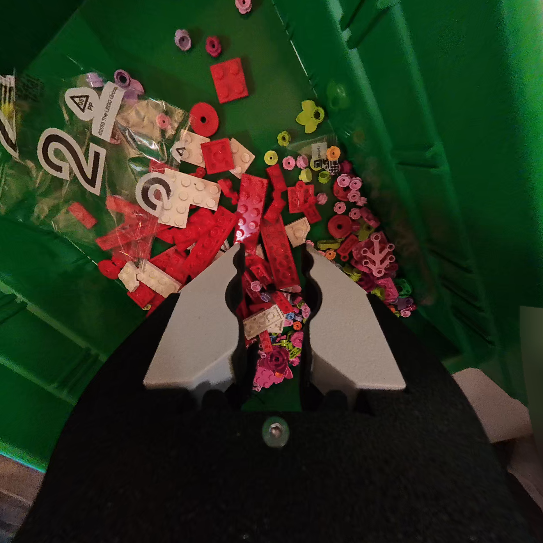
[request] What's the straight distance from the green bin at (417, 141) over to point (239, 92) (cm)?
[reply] ~9.3 cm.
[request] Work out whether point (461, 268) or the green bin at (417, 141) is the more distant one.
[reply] Point (461, 268).
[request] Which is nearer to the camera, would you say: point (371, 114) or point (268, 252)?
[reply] Point (371, 114).
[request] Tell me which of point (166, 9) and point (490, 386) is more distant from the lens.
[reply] Point (490, 386).
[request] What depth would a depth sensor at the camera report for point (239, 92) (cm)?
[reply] ~12.1 cm.
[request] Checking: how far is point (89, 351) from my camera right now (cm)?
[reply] ~14.3 cm.
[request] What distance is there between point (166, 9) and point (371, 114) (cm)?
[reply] ~11.1 cm.
